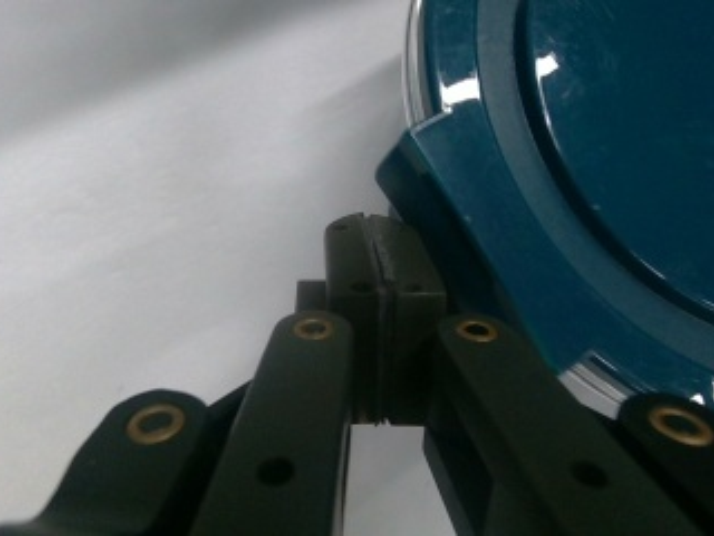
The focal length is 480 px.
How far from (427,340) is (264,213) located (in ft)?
0.252

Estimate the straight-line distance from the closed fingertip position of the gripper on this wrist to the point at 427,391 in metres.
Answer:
0.033

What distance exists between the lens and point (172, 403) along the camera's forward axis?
6.3 cm

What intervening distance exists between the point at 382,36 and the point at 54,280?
0.422ft

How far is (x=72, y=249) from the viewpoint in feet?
0.424

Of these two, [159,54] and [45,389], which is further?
[159,54]

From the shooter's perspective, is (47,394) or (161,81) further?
(161,81)

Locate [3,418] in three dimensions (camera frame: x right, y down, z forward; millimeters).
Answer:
(-90, 38, 118)

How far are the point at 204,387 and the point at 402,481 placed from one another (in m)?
0.061

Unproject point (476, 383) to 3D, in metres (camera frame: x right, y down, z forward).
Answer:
(0.016, 0.016, 0.067)

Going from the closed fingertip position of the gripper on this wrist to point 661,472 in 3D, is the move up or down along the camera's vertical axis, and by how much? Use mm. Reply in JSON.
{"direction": "down", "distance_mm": 18}

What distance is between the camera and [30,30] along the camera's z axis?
0.458 ft

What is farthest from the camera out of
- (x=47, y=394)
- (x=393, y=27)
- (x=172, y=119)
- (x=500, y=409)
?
(x=393, y=27)

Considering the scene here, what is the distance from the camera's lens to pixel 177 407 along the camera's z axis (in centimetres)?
6.3

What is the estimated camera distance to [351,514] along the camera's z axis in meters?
0.130

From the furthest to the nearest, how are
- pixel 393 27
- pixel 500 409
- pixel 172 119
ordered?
1. pixel 393 27
2. pixel 172 119
3. pixel 500 409

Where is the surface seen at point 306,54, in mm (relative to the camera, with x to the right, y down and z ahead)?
(-17, -70, 157)

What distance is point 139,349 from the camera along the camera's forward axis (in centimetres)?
12.8

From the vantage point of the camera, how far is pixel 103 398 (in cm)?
12.4

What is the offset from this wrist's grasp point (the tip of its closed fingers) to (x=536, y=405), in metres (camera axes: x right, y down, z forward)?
(0.018, 0.011, -0.050)

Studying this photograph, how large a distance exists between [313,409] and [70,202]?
0.360 feet

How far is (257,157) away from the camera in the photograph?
0.481ft

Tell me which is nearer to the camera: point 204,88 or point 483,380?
point 483,380

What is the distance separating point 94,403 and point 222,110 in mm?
92

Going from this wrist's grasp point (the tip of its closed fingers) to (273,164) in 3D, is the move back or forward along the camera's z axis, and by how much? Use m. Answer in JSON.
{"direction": "forward", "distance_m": 0.034}

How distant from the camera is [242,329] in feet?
0.441
